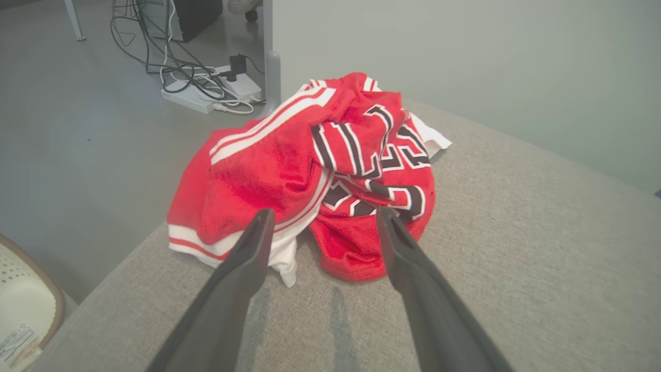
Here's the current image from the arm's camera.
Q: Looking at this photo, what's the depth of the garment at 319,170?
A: 0.157 m
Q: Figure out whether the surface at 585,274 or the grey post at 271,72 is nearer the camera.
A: the surface at 585,274
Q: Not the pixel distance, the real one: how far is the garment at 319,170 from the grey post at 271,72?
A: 0.691 m
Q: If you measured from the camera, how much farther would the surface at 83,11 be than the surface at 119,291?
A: 1.244 m
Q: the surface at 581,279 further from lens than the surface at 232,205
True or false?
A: true
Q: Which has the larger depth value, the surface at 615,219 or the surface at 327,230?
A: the surface at 615,219
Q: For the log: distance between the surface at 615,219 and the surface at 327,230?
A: 0.299 m
